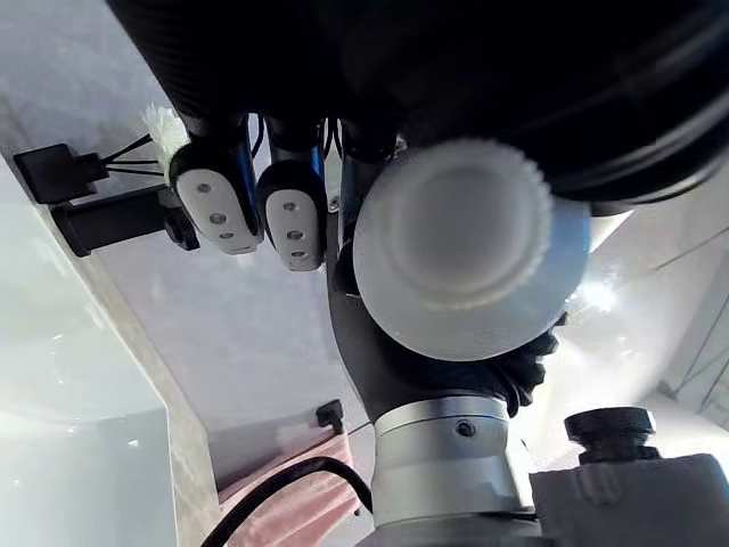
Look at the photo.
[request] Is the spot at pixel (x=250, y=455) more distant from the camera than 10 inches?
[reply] Yes
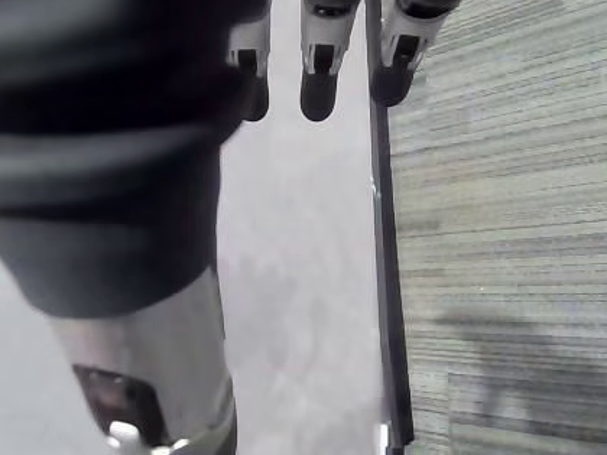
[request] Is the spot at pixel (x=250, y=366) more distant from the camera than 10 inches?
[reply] Yes
